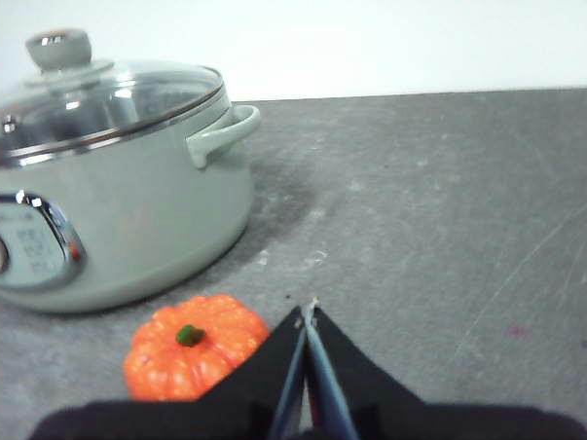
Give me the fingertip distance to the pumpkin. Report lengths in cm.
12.1
Should the end effector go left or right so it's aligned with the pot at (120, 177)?
left
How much does the wrist need to advance for the fingertips to be even with the pot in cm?
16.9
